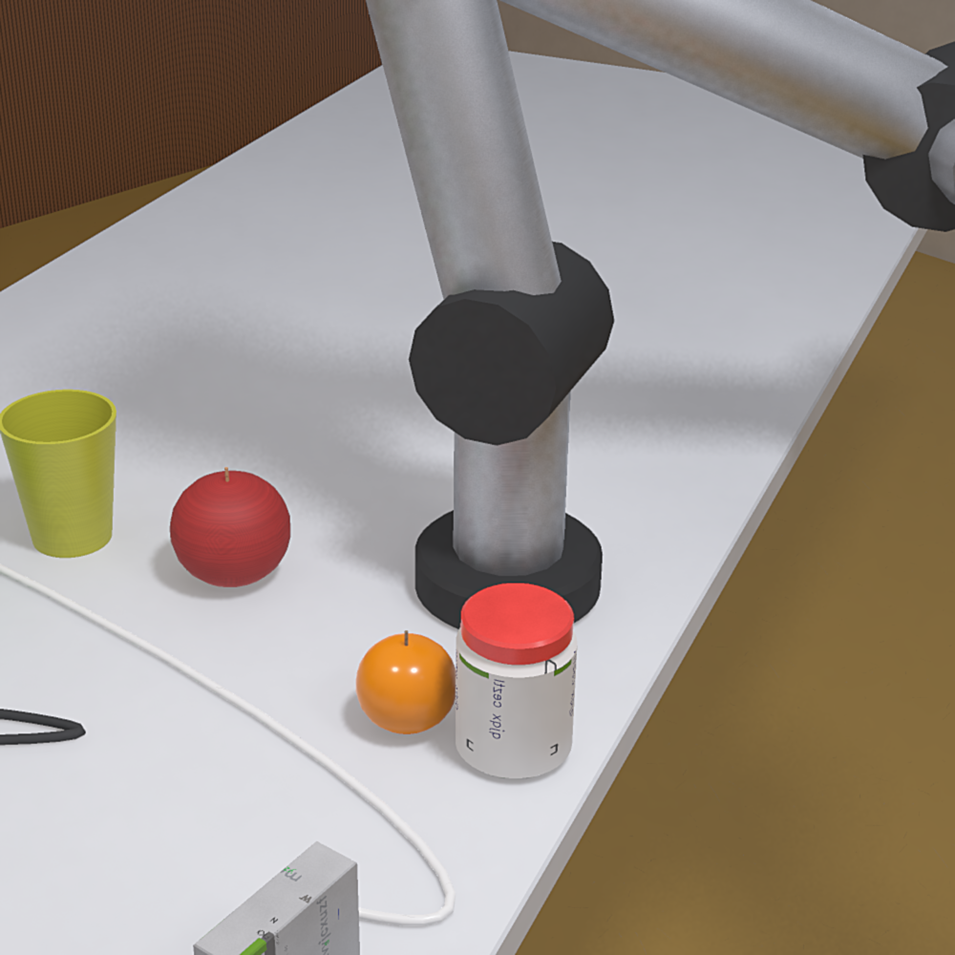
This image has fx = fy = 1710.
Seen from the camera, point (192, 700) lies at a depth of 3.5 feet.
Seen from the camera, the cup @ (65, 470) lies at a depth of 3.9 feet.
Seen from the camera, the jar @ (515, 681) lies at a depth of 3.2 feet.
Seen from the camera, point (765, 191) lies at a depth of 6.1 feet.
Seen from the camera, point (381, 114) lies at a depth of 6.8 feet.
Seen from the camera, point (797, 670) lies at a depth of 8.6 feet.
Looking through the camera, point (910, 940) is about 7.0 feet away.
